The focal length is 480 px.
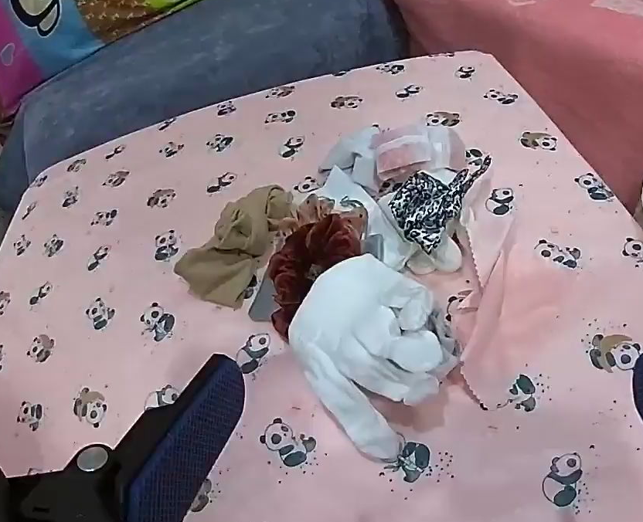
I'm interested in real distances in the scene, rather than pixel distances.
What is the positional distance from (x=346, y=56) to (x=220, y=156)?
1.377 ft

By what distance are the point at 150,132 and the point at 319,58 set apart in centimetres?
34.4

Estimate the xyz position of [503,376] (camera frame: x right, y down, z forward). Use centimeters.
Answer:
(10.7, 7.2, 26.8)

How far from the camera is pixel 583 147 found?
1.760ft

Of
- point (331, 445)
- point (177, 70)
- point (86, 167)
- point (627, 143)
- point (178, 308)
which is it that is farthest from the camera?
point (177, 70)

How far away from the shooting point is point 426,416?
0.879 ft

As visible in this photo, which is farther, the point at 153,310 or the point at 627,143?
the point at 627,143

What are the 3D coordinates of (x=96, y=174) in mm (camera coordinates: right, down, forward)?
(-290, -98, 548)

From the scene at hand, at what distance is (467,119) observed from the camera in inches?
17.37

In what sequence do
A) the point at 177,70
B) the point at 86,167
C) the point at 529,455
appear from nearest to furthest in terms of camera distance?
the point at 529,455 < the point at 86,167 < the point at 177,70

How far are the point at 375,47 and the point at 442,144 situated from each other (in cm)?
54.6

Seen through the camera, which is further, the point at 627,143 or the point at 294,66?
the point at 294,66

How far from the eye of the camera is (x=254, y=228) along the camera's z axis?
35.8 cm

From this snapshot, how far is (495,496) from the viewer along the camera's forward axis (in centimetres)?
22.6

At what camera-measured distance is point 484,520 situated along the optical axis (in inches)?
8.63

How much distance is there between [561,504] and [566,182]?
262 millimetres

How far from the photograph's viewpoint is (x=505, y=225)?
0.340 meters

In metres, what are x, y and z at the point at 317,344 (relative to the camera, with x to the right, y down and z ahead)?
(-0.003, 0.047, 0.270)

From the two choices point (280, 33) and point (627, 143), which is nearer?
point (627, 143)

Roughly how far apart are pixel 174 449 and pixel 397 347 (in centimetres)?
16.2

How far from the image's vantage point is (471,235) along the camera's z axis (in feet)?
1.030

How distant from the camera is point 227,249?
0.353 meters

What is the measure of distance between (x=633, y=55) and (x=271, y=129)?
0.416m
